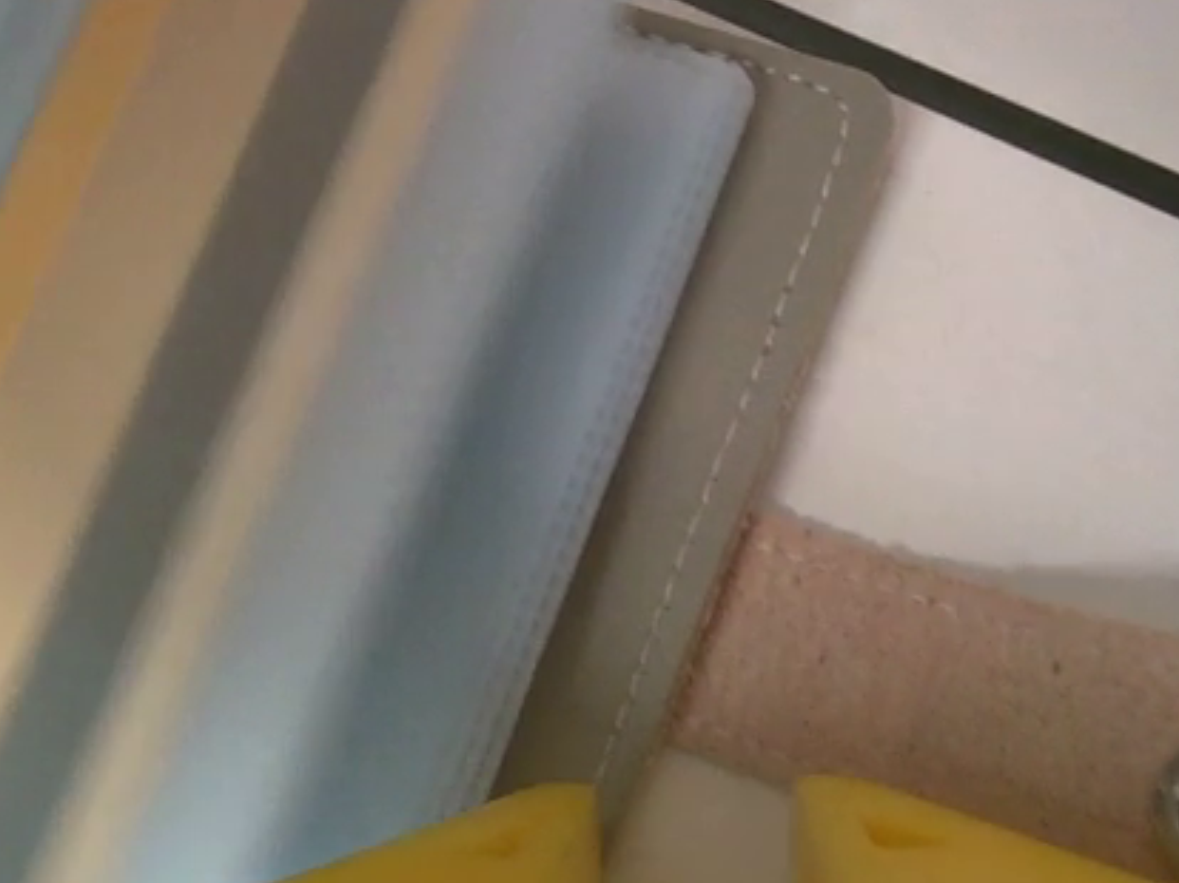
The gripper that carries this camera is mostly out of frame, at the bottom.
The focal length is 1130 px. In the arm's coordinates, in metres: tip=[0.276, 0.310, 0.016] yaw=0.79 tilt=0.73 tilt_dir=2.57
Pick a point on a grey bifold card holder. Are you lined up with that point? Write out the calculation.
Grey bifold card holder: pixel (206, 306)
Going straight down, the gripper lands at: (705, 834)
Error right in the picture ~ -0.038 m
Error up in the picture ~ 0.044 m
Picture right, in the arm's axes = (cos(yaw), sin(yaw)) = (cos(0.79), sin(0.79)) = (0.704, 0.710)
Picture up, in the arm's axes = (-sin(yaw), cos(yaw)) = (-0.710, 0.704)
Move = error right * picture right + error up * picture up = -0.038 * (0.704, 0.710) + 0.044 * (-0.710, 0.704) = (-0.058, 0.004) m
Goal = tip + move = (0.276, 0.310) + (-0.058, 0.004) = (0.218, 0.314) m
Length of the move = sqrt((-0.058)**2 + 0.004**2) = 0.058 m
Lined up (within 0.02 m)? 0.058 >= 0.02, so no
